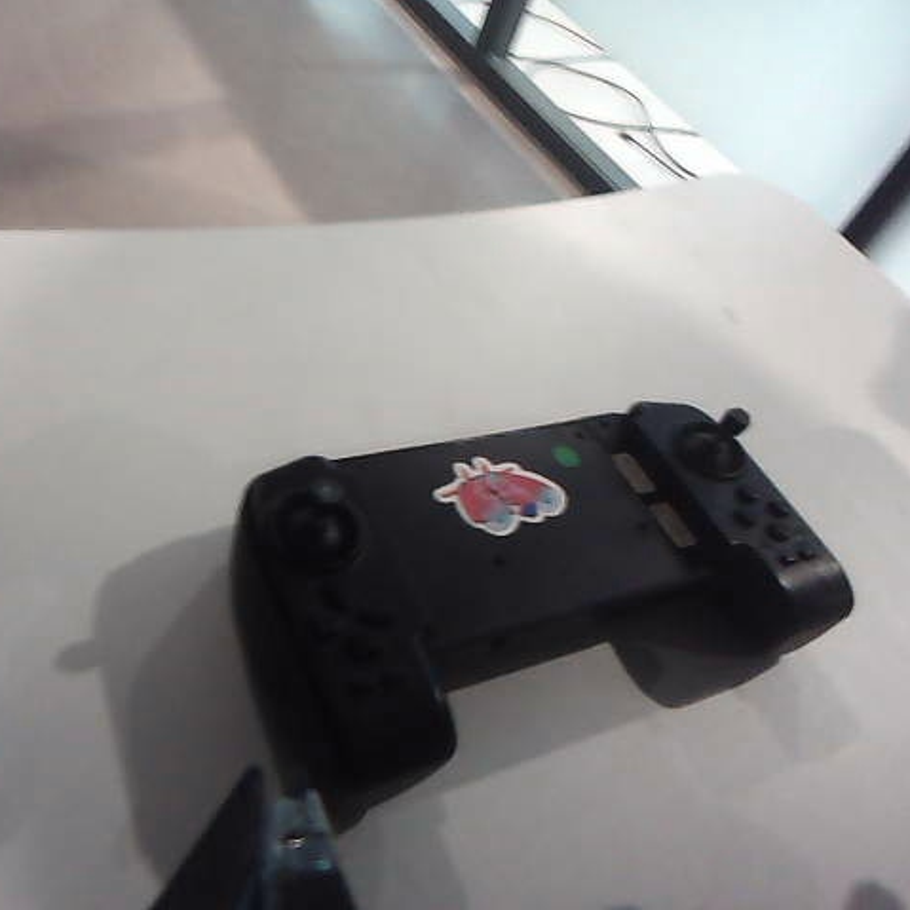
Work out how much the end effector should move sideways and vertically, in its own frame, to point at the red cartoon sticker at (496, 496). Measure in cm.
right by 6.1 and down by 9.1
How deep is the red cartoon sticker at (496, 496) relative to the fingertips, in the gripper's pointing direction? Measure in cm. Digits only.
21.2
